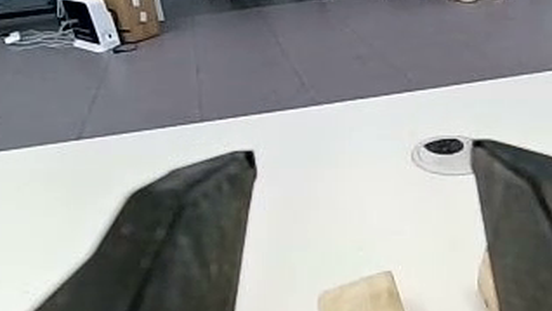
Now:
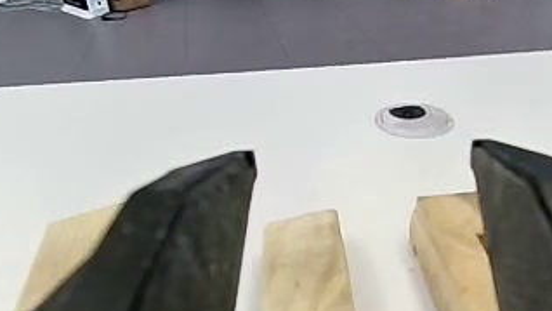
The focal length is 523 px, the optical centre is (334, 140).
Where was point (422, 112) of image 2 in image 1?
[460, 145]
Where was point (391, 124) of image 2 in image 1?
[429, 161]
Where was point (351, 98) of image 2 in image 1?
[383, 135]
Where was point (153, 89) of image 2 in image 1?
[180, 137]
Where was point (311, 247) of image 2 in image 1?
out of view
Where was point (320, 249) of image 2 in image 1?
out of view
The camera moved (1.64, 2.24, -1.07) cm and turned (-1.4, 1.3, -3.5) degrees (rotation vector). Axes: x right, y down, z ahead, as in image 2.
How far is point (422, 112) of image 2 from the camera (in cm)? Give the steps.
Match in image 1: (460, 145)
Lens distortion: small
Corrected for the turn = (460, 145) rotated by (1.4, -1.3, 3.5) degrees = (447, 140)
Disparity in y = 140 - 112 = 28 px
Pixels from centre = 140 - 140 = 0 px
Depth = (focal length * move down - pixels from centre * move ahead) / disparity = (523 * 2.24 - 0 * (-1.07)) / 28 = (1171.52 - 0) / 28 = 1171.52 / 28 = 41.8 cm
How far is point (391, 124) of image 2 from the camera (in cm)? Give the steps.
Match in image 1: (429, 161)
Lens distortion: small
Corrected for the turn = (429, 161) rotated by (1.4, -1.3, 3.5) degrees = (416, 154)
Disparity in y = 154 - 124 = 30 px
Pixels from centre = 154 - 140 = 14 px
Depth = (focal length * move down - pixels from centre * move ahead) / disparity = (523 * 2.24 - 14 * (-1.07)) / 30 = (1171.52 - (-14.98)) / 30 = 1186.5 / 30 = 39.5 cm
